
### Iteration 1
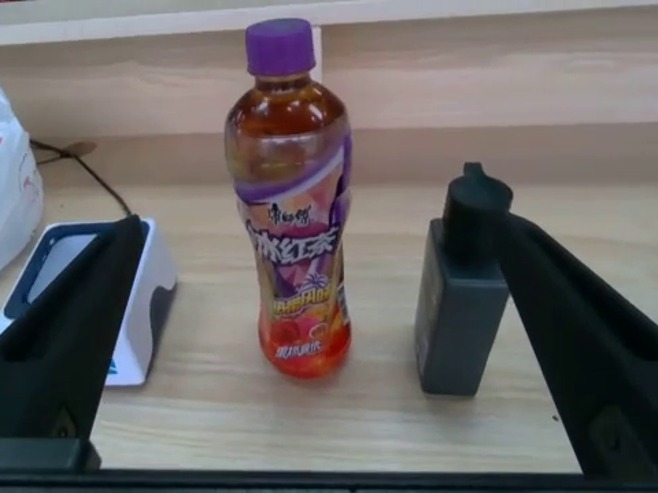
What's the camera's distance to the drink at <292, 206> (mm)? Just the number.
210


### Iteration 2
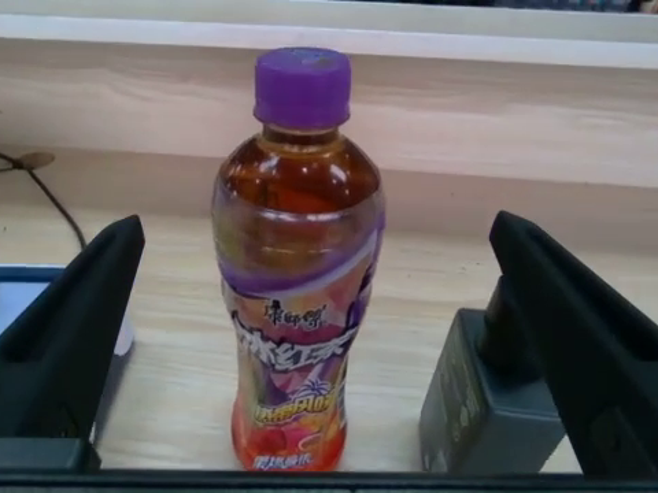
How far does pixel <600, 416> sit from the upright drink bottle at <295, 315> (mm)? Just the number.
92

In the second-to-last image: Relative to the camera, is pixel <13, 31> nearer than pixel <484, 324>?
Nope

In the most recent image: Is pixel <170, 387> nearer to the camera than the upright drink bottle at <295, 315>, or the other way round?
upright drink bottle at <295, 315>

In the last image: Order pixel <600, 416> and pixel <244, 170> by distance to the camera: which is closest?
pixel <600, 416>

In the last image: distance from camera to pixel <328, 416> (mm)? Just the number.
208

